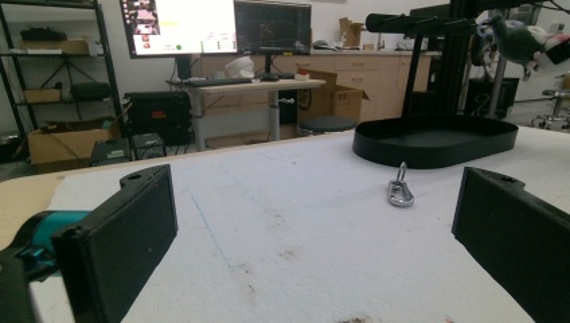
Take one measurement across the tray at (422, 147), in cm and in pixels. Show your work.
Actual size ≈ 25.0 cm
Edge pixels: (354, 142), (514, 142)
Apparent size = 514 - 354 = 160 px
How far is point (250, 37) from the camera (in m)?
1.864
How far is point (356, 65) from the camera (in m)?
2.794
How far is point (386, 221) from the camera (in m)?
0.258
